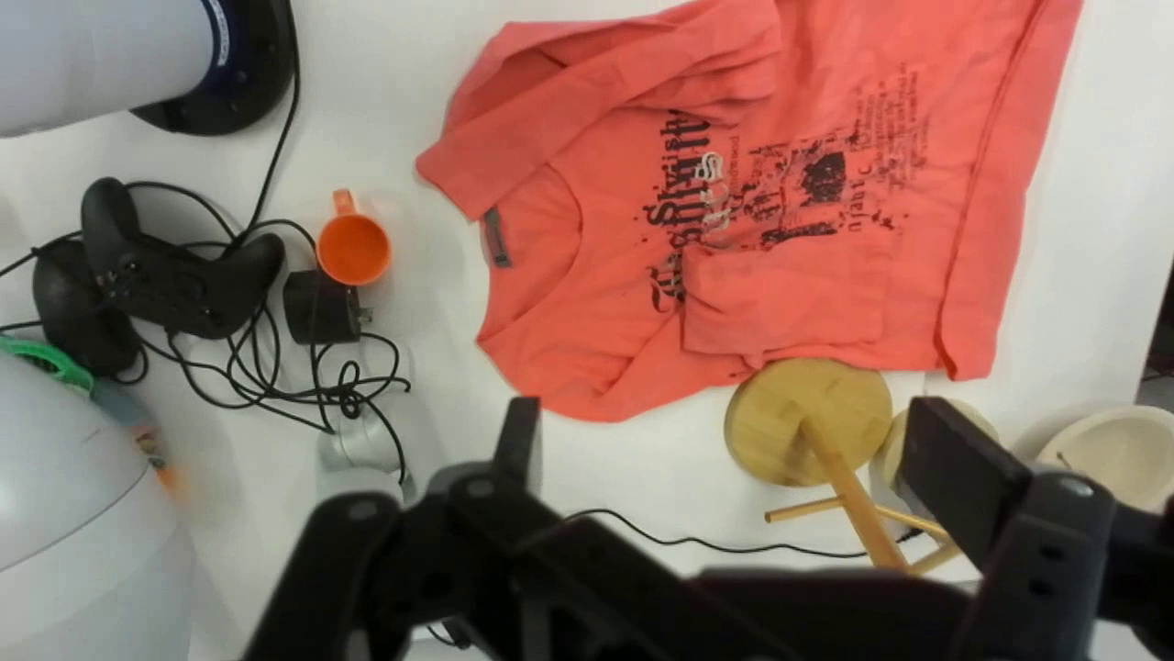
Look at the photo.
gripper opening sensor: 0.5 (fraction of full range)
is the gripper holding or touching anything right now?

it doesn't look like it's holding anything, the jaws are open and empty.

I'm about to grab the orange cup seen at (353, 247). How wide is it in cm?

5.7 cm

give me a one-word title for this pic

laundry

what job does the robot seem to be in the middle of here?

folding a shirt

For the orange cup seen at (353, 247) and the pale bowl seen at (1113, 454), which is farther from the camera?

the pale bowl

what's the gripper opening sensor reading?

the gripper opening reads 0.5 of its full range.

